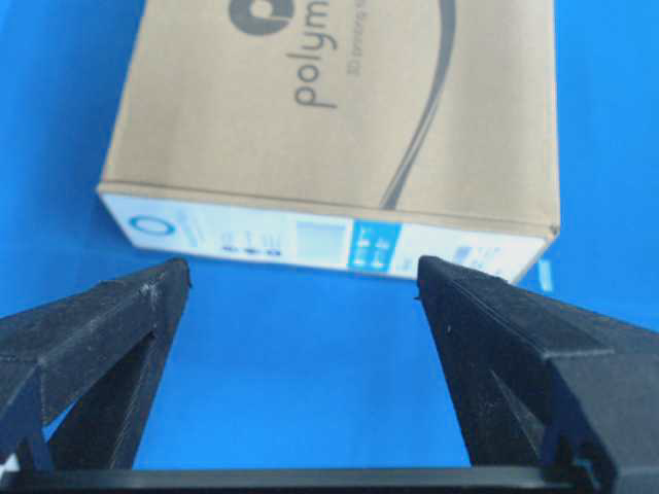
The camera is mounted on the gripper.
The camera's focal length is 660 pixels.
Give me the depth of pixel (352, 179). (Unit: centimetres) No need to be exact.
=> 29
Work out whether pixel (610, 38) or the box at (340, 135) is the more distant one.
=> pixel (610, 38)
